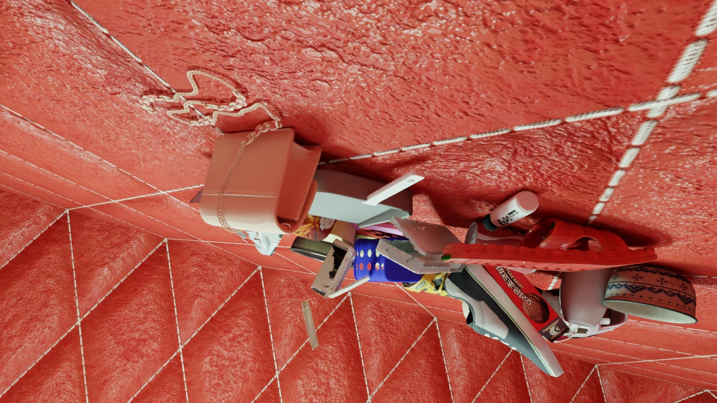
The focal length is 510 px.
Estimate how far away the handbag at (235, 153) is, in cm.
58.1
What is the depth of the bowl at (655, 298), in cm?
71.2
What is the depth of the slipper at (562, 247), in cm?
62.5
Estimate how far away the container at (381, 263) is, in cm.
97.2
